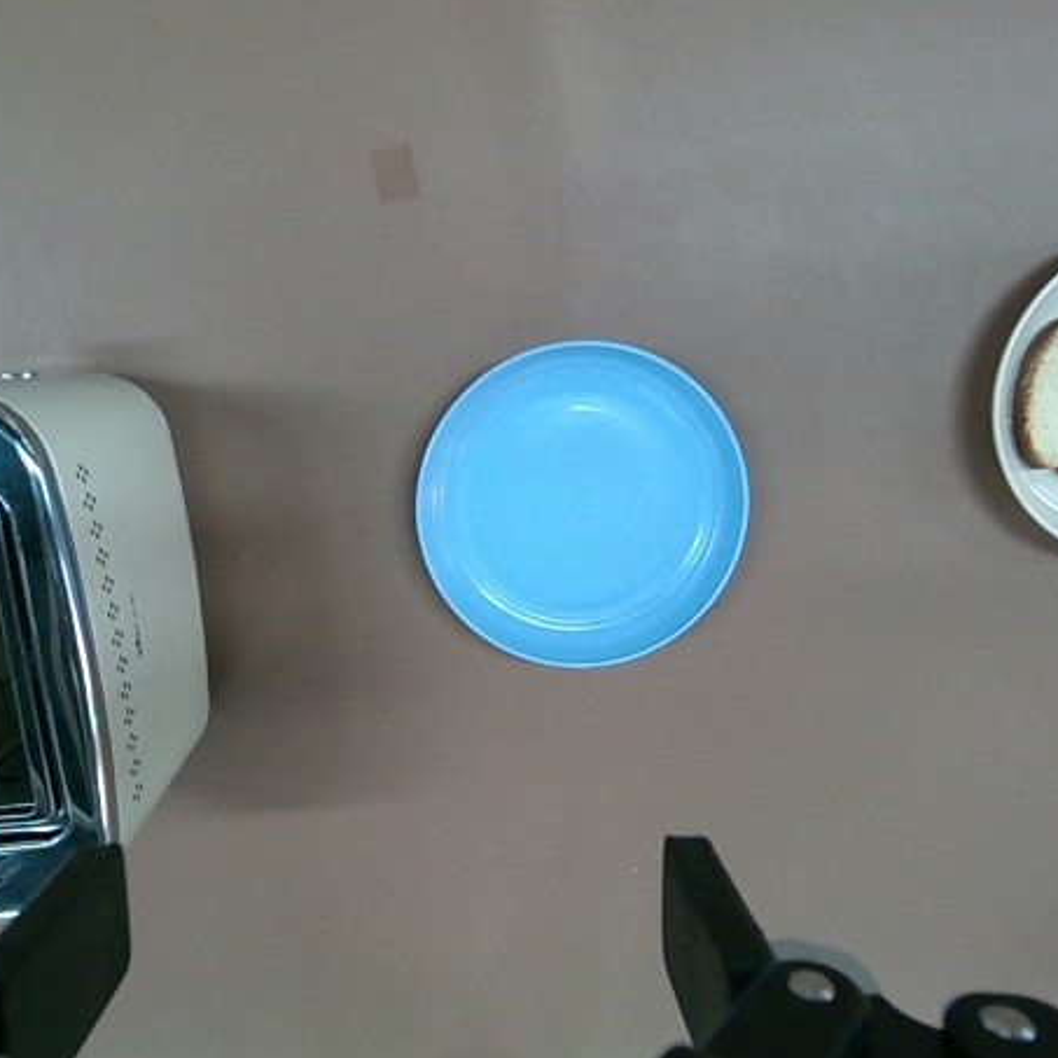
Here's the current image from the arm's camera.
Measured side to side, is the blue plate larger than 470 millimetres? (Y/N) N
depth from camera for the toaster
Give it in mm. 381 millimetres
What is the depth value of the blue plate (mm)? 558 millimetres
